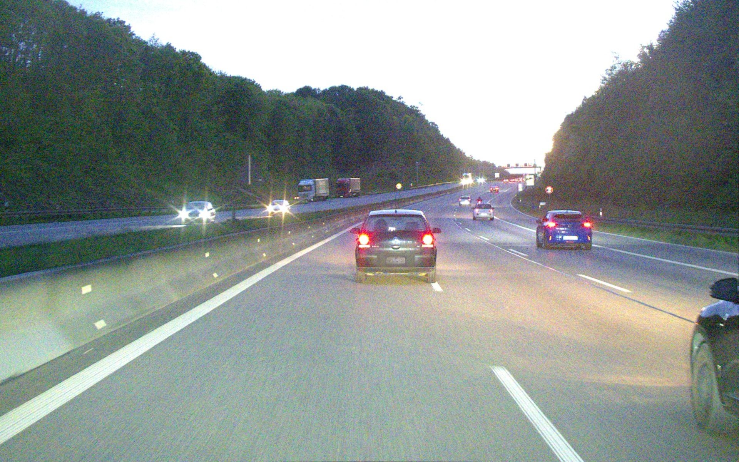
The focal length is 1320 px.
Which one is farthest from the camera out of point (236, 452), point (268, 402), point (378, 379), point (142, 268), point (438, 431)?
point (142, 268)

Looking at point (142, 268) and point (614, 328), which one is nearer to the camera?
point (614, 328)

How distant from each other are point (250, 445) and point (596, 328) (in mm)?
9009

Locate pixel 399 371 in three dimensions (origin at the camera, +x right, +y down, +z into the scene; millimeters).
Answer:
(300, 1327, 12114)

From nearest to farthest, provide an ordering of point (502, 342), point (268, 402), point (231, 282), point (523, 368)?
point (268, 402)
point (523, 368)
point (502, 342)
point (231, 282)

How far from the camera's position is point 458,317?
18.1 meters

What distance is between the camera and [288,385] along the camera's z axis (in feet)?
36.2

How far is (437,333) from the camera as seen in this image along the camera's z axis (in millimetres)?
15782

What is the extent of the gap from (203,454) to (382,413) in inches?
79.5

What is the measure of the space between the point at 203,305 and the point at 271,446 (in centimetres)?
1120

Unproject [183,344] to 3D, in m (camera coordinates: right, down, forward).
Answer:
(-1.97, 1.26, 14.11)

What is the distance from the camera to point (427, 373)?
39.3ft

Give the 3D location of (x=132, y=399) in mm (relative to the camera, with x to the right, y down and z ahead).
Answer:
(-1808, 1322, 10170)

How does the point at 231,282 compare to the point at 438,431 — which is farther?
the point at 231,282

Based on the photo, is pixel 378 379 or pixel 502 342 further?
pixel 502 342

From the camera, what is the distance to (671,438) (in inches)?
346

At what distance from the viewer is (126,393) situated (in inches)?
410

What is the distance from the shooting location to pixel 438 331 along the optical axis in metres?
16.0

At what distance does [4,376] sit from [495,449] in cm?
449

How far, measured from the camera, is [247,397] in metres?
10.3

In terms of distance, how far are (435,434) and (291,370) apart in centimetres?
348

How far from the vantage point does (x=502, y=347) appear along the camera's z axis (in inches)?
562

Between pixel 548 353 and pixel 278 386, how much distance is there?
382 cm
